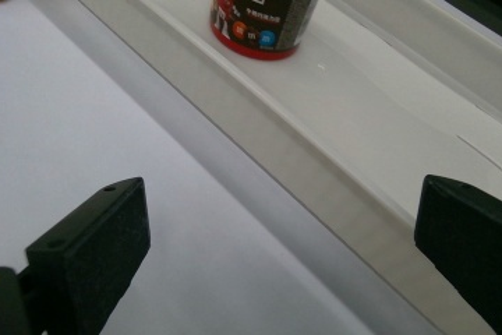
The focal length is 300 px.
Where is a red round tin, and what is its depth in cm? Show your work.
Position in the image: (257, 25)
Edge pixels: (212, 30), (304, 30)
Apparent size = 304 - 212 = 92 px
Actual size: about 5.9 cm
Distance from the camera = focal length * actual size / apparent size = 300 * 5.9 / 92 = 19.2 cm
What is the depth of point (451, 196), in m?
0.078
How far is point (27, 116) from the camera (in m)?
0.136
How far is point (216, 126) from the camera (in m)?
0.159
